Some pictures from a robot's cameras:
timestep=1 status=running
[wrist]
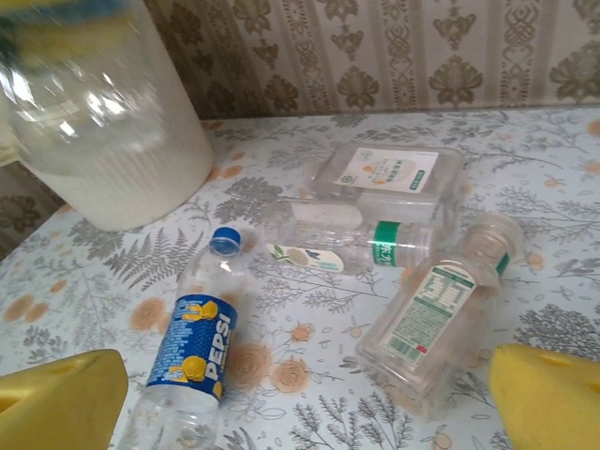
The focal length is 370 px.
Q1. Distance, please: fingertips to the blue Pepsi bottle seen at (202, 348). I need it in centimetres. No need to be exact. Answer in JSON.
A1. {"estimate_cm": 21}

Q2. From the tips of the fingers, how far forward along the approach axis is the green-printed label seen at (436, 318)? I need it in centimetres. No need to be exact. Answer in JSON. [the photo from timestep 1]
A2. {"estimate_cm": 12}

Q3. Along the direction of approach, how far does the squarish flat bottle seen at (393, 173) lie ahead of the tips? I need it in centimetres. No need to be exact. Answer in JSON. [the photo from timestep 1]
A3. {"estimate_cm": 27}

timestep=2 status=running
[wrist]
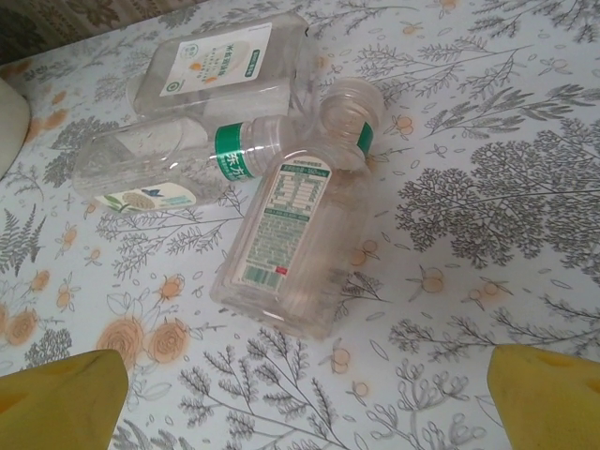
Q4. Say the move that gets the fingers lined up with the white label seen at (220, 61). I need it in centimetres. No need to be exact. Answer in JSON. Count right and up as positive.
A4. {"right_cm": -6, "up_cm": 7}

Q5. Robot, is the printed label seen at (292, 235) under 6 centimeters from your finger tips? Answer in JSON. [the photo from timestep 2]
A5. {"estimate": false}

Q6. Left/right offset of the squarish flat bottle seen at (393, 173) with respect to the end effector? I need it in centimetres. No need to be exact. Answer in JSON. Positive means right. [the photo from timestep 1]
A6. {"right_cm": 9}

